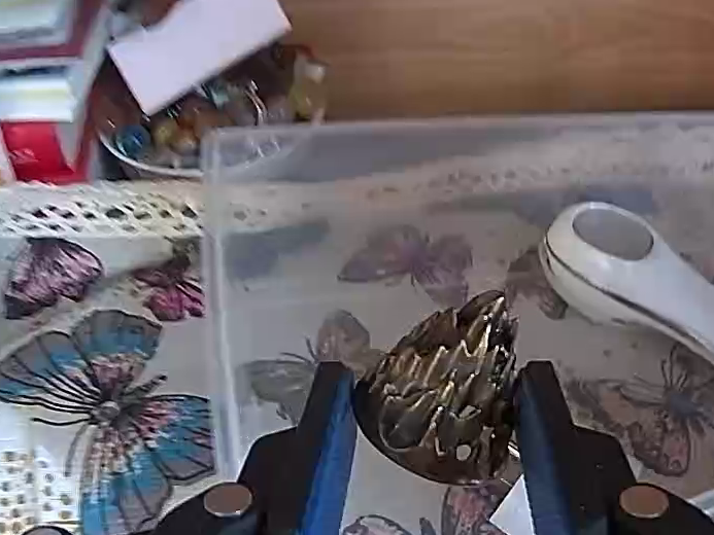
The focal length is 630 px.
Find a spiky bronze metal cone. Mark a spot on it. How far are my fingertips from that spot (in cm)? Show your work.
Where the fingertips would meet: pixel (437, 387), depth ≈ 13.1 cm
Spiky bronze metal cone: pixel (444, 397), depth ≈ 11.1 cm
Ahead = object depth − fingertip depth = 11.1 − 13.1 = -2.0 cm
Right of the fingertips ≈ 0.1 cm
Down from the fingertips ≈ -0.3 cm
Total distance = √(ahead² + right² + down²) = √((-2.0)² + 0.1² + (-0.3)²) = 2.0 cm
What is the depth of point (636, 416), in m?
0.222
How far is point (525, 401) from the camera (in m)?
0.107
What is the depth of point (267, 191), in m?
0.250
